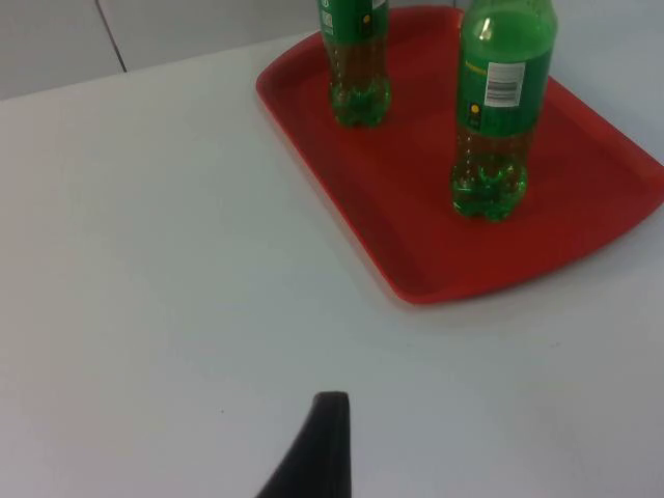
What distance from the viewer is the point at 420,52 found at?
700mm

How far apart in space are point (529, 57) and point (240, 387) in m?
0.296

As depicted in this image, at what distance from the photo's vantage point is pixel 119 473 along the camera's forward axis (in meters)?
0.423

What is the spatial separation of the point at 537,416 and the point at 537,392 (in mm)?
17

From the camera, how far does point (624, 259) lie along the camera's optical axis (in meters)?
0.500

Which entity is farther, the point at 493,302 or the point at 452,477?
the point at 493,302

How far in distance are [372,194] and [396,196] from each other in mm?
21

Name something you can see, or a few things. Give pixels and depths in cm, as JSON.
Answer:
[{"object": "tray", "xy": [581, 208], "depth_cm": 53.4}]

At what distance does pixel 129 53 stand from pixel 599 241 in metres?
0.530

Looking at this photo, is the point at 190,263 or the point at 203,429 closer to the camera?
the point at 203,429

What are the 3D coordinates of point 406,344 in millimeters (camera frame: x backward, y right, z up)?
(-466, 51, -62)

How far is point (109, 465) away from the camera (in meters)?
0.427

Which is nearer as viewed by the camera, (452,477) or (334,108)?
(452,477)

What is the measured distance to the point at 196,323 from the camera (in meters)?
0.495

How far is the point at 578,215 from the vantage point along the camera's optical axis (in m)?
0.529

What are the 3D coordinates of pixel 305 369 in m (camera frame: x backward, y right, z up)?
(-0.460, -0.022, -0.079)

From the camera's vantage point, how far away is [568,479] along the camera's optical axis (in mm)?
395

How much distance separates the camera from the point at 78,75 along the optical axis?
715 mm
